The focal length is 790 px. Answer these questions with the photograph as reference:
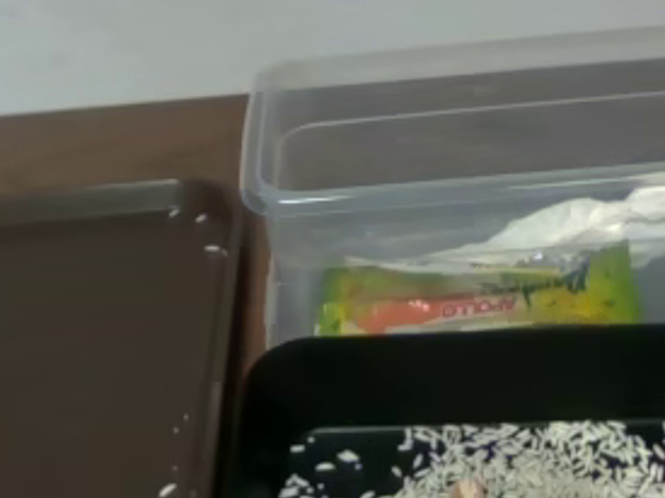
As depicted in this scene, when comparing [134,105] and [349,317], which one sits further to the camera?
[134,105]

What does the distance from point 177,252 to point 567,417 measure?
0.22 m

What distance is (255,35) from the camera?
22.76 inches

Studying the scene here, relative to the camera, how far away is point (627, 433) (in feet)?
1.00

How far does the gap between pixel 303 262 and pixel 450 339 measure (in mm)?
63

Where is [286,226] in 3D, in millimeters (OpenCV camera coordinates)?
(-17, -9, 282)

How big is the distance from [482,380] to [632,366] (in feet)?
0.18

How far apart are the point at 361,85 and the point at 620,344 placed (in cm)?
16.6

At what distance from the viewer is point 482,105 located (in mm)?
392

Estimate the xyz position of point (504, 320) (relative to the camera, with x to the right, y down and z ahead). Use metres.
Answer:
(0.070, 0.029, 0.325)

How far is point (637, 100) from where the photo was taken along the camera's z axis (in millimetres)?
392

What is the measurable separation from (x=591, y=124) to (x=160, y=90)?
0.34 m

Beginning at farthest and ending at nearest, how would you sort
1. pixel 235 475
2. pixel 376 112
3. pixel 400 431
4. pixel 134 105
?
1. pixel 134 105
2. pixel 376 112
3. pixel 400 431
4. pixel 235 475

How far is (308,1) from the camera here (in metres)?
0.56

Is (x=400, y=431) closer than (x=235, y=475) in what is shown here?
No

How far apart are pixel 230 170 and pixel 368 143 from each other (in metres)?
0.14

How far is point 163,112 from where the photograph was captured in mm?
593

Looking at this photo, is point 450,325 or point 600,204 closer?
point 600,204

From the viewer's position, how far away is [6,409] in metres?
0.34

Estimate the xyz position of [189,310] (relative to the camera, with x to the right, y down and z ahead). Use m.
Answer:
(-0.071, 0.030, 0.391)

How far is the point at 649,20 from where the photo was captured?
0.57 m

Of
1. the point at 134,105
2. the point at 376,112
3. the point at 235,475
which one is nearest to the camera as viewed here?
the point at 235,475

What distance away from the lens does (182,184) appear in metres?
0.47
